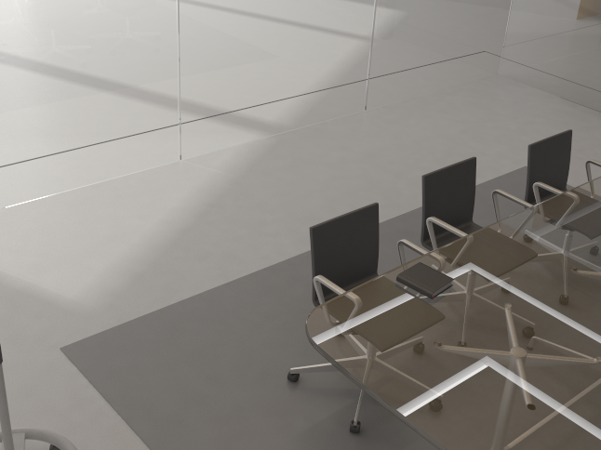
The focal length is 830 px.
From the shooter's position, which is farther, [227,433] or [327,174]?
[327,174]

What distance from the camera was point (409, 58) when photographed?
722 centimetres

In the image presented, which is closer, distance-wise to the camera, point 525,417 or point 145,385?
point 525,417

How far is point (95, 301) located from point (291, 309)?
1.05 m

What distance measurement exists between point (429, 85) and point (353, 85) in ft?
3.30

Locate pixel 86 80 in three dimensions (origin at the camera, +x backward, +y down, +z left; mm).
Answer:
(-5281, -923, 1361)

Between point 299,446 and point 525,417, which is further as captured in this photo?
point 299,446

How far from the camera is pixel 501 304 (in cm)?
335

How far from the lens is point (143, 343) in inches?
164

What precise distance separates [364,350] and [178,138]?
10.8 feet

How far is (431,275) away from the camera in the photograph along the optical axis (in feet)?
11.3

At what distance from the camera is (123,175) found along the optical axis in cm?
577

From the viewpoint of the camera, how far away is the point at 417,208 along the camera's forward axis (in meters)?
5.58

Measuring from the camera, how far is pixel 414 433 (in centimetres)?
370

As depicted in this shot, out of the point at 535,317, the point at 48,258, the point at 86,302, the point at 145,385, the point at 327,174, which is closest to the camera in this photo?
the point at 535,317

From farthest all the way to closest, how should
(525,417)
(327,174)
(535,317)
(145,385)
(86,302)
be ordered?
(327,174) → (86,302) → (145,385) → (535,317) → (525,417)

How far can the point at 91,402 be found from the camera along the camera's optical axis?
12.4ft

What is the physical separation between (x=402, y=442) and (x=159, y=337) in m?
1.35

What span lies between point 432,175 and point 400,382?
1584 mm

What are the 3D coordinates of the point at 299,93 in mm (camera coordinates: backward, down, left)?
(-6534, -1046, 10)

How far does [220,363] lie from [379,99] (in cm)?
375

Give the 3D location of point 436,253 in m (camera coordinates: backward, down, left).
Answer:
(-3.67, 0.13, -0.61)

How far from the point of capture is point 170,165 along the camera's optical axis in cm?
597
